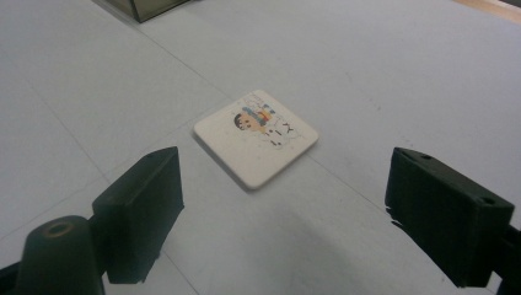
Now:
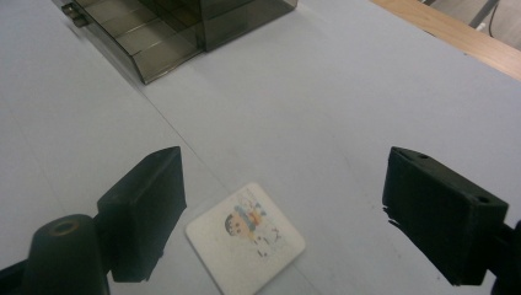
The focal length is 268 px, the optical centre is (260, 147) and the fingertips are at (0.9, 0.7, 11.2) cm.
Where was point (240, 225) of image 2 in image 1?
[249, 121]
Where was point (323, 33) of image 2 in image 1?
out of view
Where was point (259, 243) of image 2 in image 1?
[272, 135]
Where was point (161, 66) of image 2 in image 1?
[155, 9]
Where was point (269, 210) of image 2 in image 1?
[278, 110]
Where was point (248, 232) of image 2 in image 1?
[259, 127]
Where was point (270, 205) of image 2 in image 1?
[279, 106]
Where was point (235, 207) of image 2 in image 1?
[243, 108]
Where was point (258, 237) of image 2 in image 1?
[270, 130]
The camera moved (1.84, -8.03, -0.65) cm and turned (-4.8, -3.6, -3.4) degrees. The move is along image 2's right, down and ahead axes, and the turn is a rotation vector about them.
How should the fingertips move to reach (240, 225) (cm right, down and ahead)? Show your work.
In image 1: (249, 121)
Lens distortion: small
Without the rotation = (249, 121) rotated by (4.8, 3.6, 3.4) degrees = (268, 98)
Disparity in y = 98 - 225 = -127 px
Pixels from centre = 98 - 147 = -49 px
Depth = (focal length · move down - pixels from centre · move ahead) / disparity = (268 · (-8.03) - (-49) · (-0.65)) / (-127) = (-2152.04 - 31.85) / (-127) = -2183.89 / (-127) = 17.2 cm
Right of the camera = (x - centre x) · depth / focal length = (240 - 260) · 17.2 / 268 = -1.3 cm
Down from the camera = (y - centre y) · depth / focal length = (225 - 147) · 17.2 / 268 = 5.0 cm
From the fingertips = (right, down, depth) - fingertips = (-1.3, 5.0, 17.2) - (0.9, 0.7, 11.2) = (-2.2, 4.3, 6.0) cm
Between the fingers? no
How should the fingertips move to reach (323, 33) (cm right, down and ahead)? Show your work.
In image 1: out of view, so can't triangulate
Depth ≈ 29.3 cm
Right of the camera = (x - centre x) · depth / focal length = (323 - 260) · 29.3 / 268 = 6.9 cm
Down from the camera = (y - centre y) · depth / focal length = (33 - 147) · 29.3 / 268 = -12.5 cm
From the fingertips = (right, down, depth) - fingertips = (6.9, -12.5, 29.3) - (0.9, 0.7, 11.2) = (6.0, -13.2, 18.1) cm
Between the fingers? no
